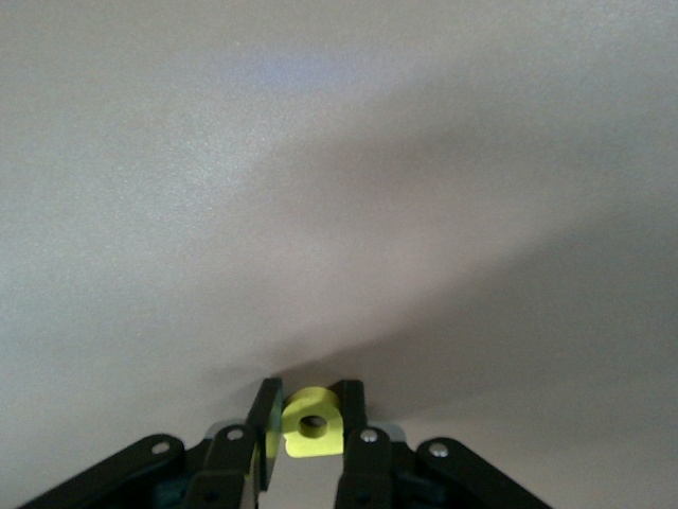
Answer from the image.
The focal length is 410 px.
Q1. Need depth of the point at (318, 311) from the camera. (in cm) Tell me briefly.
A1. Somewhere near 15.1 centimeters.

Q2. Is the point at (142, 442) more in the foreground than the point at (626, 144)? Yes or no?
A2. Yes

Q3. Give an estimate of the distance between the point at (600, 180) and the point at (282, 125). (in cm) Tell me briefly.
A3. Best guess: 10.6 centimeters.

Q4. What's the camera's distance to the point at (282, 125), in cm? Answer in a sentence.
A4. Its depth is about 13.8 centimeters.

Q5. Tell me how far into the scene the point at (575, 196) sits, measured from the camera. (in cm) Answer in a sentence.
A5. That's 13.5 centimeters.

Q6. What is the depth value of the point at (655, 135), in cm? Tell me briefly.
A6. Around 12.9 centimeters.

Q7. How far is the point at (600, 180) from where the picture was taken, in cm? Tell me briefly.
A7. 13.3 centimeters.

